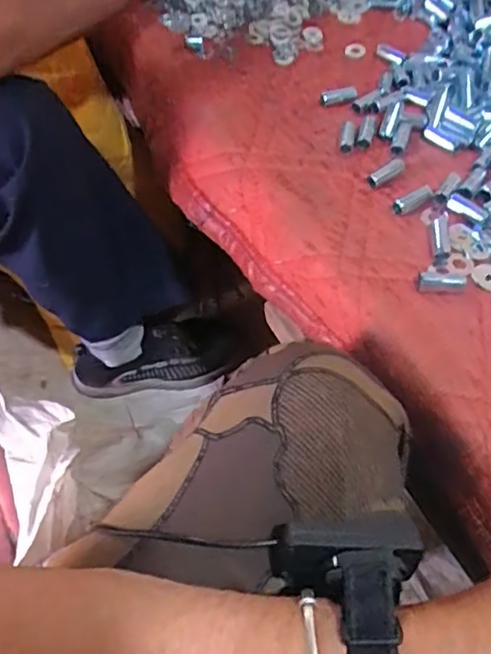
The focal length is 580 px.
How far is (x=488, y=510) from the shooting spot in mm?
359

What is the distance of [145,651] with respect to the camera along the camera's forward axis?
26.6cm

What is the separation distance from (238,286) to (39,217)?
0.527 metres

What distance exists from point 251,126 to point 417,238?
0.643ft

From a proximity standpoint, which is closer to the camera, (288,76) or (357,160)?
(357,160)

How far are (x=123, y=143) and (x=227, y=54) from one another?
0.656ft

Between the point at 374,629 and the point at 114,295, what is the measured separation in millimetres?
523

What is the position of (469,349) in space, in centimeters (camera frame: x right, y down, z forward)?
(15.4, 1.5, 39.8)

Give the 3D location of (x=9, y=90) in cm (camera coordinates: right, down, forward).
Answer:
(-20.7, -20.7, 50.7)

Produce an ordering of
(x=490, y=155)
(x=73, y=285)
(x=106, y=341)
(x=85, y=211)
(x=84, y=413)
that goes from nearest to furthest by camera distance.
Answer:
(x=490, y=155) → (x=85, y=211) → (x=73, y=285) → (x=106, y=341) → (x=84, y=413)

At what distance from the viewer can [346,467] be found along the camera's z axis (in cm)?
32.4

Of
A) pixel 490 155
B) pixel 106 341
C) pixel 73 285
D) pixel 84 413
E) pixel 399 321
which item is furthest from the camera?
pixel 84 413

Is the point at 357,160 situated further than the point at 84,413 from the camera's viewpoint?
No

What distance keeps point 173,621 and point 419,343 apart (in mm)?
238

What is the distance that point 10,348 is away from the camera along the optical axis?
943 millimetres

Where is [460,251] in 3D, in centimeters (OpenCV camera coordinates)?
(16.4, -5.8, 44.0)

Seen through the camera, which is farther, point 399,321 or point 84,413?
point 84,413

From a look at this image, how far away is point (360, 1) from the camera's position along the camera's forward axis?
2.159ft

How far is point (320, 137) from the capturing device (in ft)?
1.734

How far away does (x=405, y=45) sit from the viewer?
614 millimetres

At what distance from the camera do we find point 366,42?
620mm

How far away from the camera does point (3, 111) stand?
51.4 cm

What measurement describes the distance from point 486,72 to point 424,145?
10.8 cm
